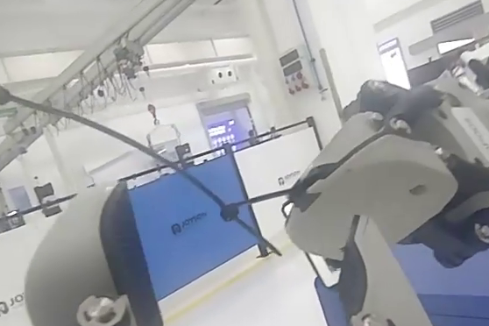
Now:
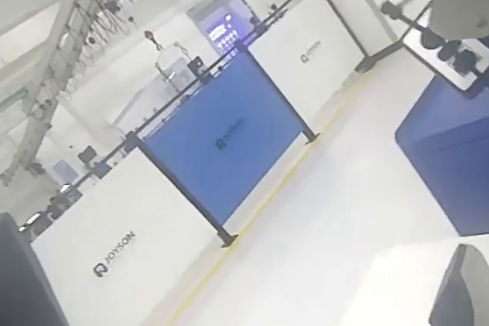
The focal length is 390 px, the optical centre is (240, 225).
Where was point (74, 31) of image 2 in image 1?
[85, 80]
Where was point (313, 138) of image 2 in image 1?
[265, 253]
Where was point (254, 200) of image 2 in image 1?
[196, 287]
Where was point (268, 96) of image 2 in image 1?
[242, 196]
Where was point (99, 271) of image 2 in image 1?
out of view
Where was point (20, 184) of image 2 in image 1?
out of view
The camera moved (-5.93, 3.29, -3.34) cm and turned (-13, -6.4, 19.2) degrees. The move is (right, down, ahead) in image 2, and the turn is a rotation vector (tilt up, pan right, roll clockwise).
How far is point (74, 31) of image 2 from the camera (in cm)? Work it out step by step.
Same point in image 1: (85, 80)
Lens distortion: small
With the camera's turn undone = (85, 80) rotated by (13, 6.4, -19.2) degrees = (65, 38)
Parallax in x = 65 − 74 = -9 px, too small to triangulate
Depth by eye ≈ 383.8 cm
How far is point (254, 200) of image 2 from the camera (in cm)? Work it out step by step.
Same point in image 1: (196, 287)
Lens distortion: small
With the camera's turn undone = (196, 287) rotated by (13, 6.4, -19.2) degrees = (247, 203)
Parallax in x = 247 − 254 = -7 px, too small to triangulate
Depth by eye ≈ 310.1 cm
